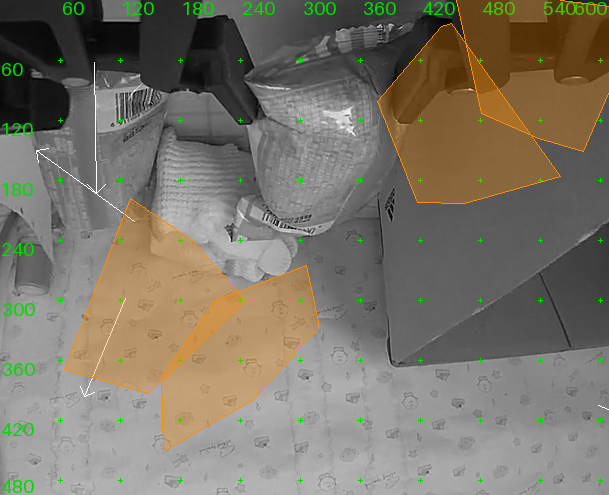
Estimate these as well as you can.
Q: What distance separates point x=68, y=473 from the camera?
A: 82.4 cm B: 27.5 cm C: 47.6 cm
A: B
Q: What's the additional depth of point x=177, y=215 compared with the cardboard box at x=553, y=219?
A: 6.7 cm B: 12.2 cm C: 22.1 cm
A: B
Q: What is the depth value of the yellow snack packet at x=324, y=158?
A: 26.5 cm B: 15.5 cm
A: B
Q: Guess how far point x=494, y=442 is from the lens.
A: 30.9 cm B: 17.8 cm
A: A
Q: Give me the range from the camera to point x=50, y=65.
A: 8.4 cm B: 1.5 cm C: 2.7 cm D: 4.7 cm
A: A
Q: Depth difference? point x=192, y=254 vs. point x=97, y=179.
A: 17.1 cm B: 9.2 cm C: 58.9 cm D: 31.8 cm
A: B
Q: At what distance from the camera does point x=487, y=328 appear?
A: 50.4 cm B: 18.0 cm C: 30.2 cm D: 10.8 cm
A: C
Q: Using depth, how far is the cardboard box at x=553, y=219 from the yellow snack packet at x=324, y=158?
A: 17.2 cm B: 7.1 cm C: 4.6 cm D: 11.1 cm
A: B
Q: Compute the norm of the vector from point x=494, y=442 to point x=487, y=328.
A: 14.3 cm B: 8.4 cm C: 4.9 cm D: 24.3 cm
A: B
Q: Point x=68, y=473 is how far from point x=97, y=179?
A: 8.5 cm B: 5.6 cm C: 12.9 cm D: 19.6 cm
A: D
